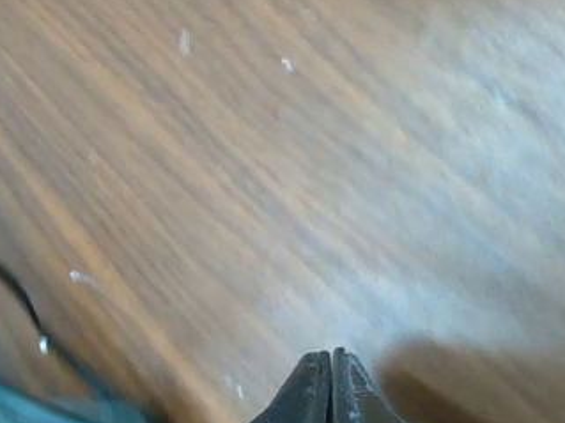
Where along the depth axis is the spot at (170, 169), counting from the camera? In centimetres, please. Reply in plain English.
From where the picture was taken, the spot at (170, 169) is about 20.0 centimetres away.

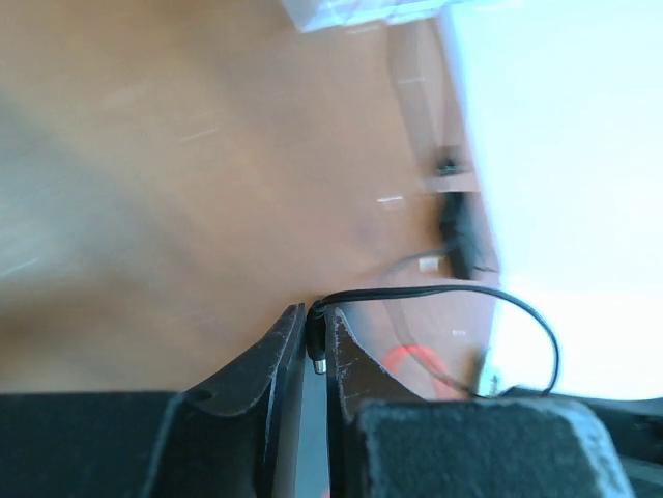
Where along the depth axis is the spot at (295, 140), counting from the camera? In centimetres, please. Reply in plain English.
From where the picture was taken, the spot at (295, 140) is about 24.2 centimetres away.

